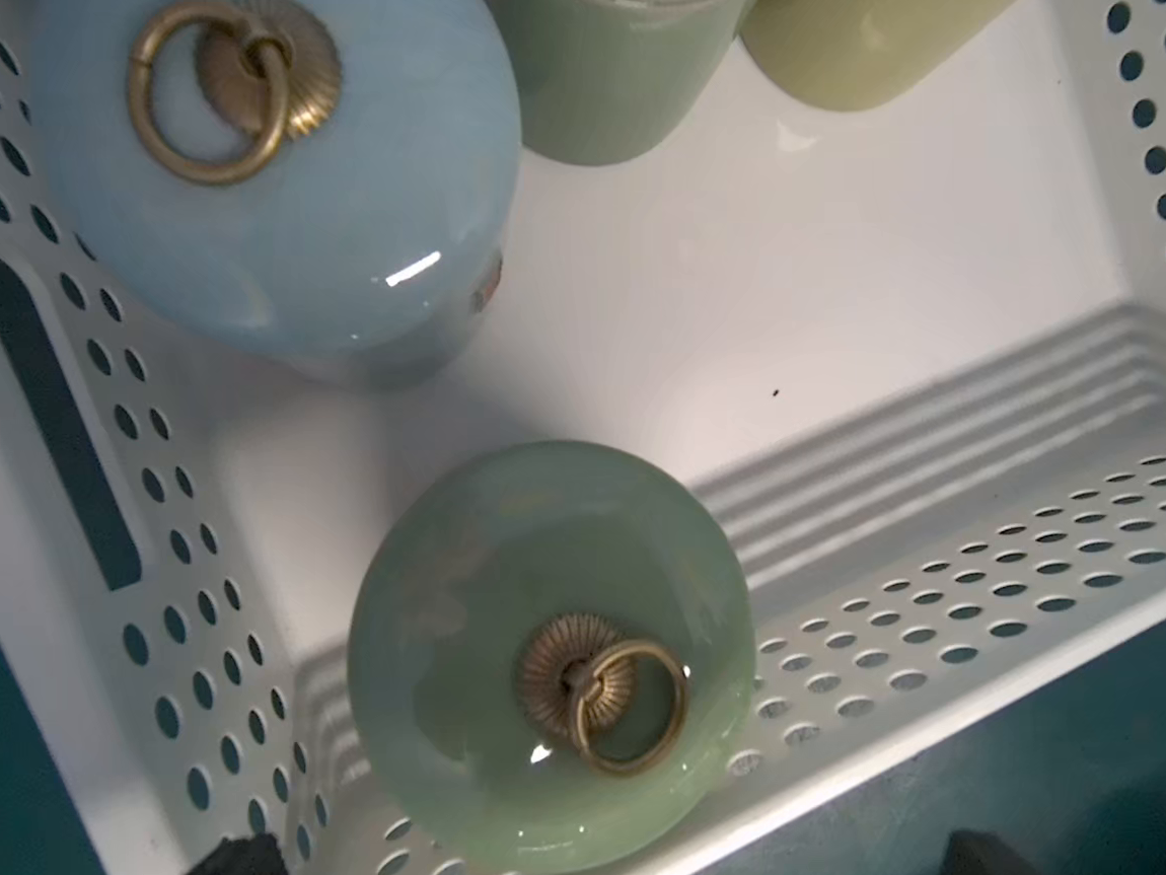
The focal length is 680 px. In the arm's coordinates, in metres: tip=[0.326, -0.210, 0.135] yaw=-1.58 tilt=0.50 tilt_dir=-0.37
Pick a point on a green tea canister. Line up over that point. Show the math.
Green tea canister: at (551, 660)
Going straight down, the gripper lands at: (591, 766)
Gap right in the image ~ -0.006 m
Gap up in the image ~ 0.017 m
Image right, in the arm's axes = (cos(yaw), sin(yaw)) = (cos(-1.58), sin(-1.58)) = (-0.009, -1.000)
Image up, in the arm's axes = (-sin(yaw), cos(yaw)) = (1.000, -0.009)
Move = gap right * image right + gap up * image up = -0.006 * (-0.009, -1.000) + 0.017 * (1.000, -0.009) = (0.017, 0.006) m
Target = tip + move = (0.326, -0.210) + (0.017, 0.006) = (0.343, -0.204) m
Distance to move = sqrt(0.017**2 + 0.006**2) = 0.018 m
Lined up already (within 0.02 m)? 0.018 < 0.02, so yes
